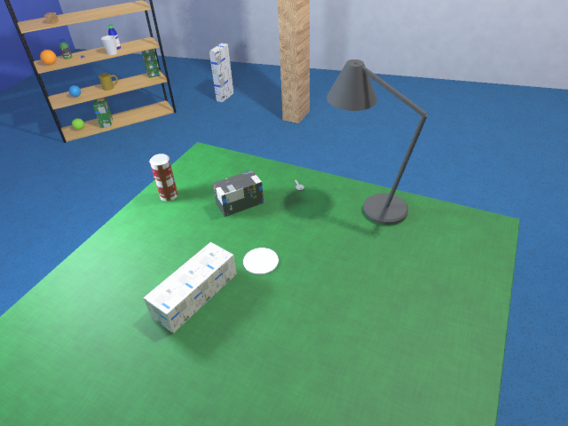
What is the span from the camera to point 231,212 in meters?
1.23

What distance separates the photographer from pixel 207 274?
978 mm

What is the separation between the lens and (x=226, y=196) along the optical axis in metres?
1.19

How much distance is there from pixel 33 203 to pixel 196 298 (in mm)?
1725

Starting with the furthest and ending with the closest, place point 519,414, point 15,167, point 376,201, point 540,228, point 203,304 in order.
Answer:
point 15,167 > point 540,228 > point 519,414 > point 376,201 > point 203,304

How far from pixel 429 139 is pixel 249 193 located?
5.613 feet

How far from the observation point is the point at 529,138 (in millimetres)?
2572

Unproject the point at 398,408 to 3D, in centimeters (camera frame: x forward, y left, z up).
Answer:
(80.7, -20.8, -35.5)

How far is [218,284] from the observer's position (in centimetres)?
101.8

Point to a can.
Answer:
(163, 177)

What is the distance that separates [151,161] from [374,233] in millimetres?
629

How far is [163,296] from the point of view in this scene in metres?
0.94

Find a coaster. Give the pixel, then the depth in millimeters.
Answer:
(260, 261), 1089 millimeters

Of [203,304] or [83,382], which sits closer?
[83,382]

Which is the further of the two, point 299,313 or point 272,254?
point 272,254

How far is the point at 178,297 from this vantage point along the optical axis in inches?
36.71

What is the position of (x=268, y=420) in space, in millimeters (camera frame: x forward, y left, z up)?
(800, 28, -372)

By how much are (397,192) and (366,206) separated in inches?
5.08

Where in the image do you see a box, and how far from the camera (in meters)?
[191, 287], 0.953 meters

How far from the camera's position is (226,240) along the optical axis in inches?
45.53
